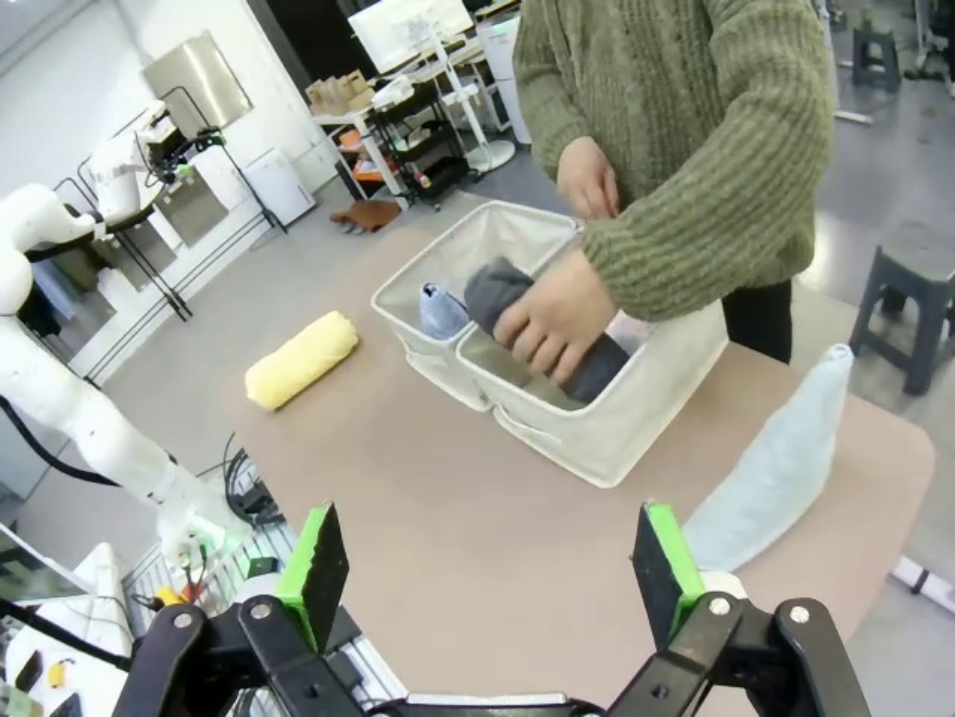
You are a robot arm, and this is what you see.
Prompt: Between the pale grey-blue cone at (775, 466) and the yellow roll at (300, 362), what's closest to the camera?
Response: the pale grey-blue cone

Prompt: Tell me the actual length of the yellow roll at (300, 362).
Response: about 9.3 in

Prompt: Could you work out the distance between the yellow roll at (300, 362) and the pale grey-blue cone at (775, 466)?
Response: about 30.9 in

